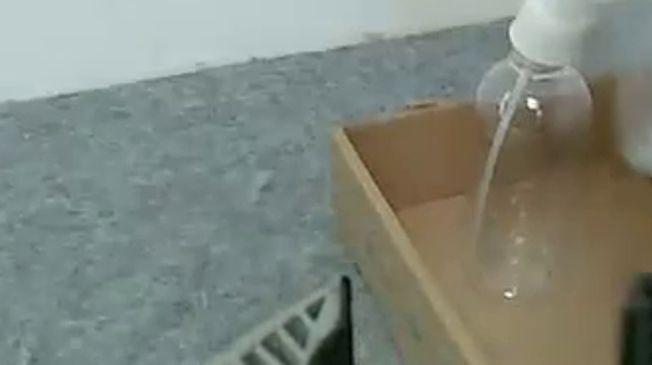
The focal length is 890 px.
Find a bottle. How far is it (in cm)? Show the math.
Pixel: (534, 97)
Edges: (480, 116), (588, 126)
Apparent size = √((588 − 480)² + (126 − 116)²) = 108 px
Physical size ≈ 3.9 cm
Distance = focal length × physical size ÷ apparent size = 890 × 3.9 ÷ 108 = 32.1 cm
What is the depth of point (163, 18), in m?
0.468
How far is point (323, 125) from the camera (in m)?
0.450
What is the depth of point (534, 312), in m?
0.346
